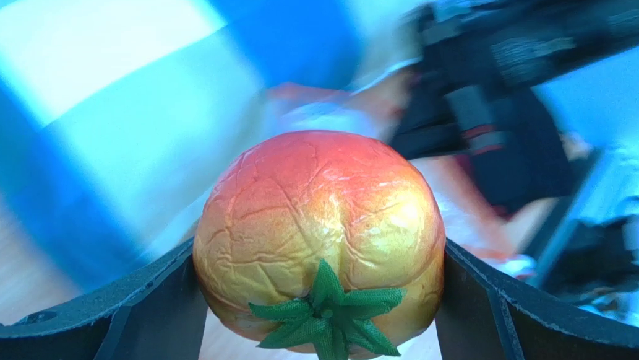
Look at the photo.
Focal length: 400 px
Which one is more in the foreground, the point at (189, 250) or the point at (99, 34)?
the point at (189, 250)
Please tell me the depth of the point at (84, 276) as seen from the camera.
about 362mm
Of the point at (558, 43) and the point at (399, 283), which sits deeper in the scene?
the point at (558, 43)
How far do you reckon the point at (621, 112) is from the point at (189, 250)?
about 863mm
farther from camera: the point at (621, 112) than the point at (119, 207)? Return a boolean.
true
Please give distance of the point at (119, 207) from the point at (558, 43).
about 378mm
